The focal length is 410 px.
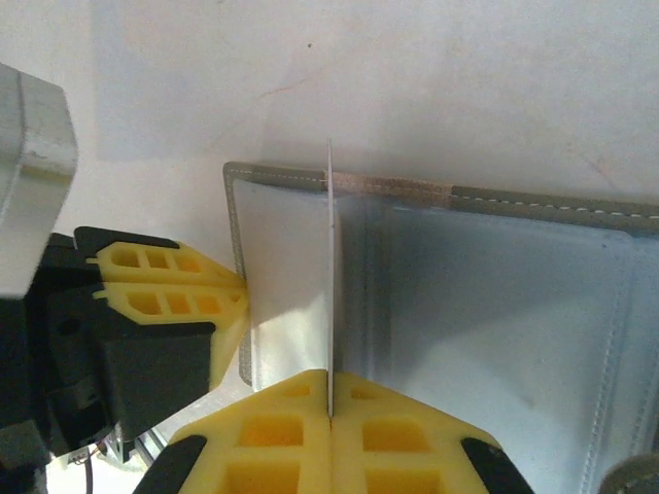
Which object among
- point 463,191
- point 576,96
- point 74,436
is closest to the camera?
point 576,96

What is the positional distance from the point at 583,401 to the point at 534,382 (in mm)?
10

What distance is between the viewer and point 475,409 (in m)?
0.11

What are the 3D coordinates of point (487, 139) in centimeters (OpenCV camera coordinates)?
(4.0, -2.7, 10.0)

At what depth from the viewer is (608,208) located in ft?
0.28

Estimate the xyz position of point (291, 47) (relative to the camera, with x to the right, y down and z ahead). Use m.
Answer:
(-0.012, -0.069, 0.139)

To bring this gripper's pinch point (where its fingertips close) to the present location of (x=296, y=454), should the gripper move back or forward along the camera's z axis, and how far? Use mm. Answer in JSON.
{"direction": "back", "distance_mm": 34}

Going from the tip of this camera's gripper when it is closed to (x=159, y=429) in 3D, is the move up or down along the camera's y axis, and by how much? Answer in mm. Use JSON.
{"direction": "down", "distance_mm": 101}

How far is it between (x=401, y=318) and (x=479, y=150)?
0.05 metres

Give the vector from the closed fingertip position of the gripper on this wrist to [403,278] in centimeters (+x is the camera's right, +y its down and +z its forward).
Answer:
(2.0, -2.5, 2.3)

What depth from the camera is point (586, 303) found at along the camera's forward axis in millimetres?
87

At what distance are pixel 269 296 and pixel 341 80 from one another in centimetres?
8.2

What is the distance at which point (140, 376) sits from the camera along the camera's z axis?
0.421ft

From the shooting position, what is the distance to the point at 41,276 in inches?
4.85

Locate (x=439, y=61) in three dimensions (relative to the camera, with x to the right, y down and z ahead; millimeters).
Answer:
(29, -48, 105)

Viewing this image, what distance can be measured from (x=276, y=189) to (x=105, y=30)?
0.18 metres

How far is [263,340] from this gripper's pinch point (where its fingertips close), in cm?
7.8

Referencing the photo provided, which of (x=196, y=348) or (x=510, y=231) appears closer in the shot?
(x=510, y=231)

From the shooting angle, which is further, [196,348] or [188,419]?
[188,419]

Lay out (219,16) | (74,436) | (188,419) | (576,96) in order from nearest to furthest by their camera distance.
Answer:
1. (576,96)
2. (74,436)
3. (219,16)
4. (188,419)

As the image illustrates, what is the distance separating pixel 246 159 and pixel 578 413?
0.14 meters

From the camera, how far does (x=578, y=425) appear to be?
9.2 centimetres

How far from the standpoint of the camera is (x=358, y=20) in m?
0.12

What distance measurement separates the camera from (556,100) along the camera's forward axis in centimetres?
8.8

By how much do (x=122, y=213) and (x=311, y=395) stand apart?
0.24 metres

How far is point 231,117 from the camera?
0.17 metres

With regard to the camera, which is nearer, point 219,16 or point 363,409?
point 363,409
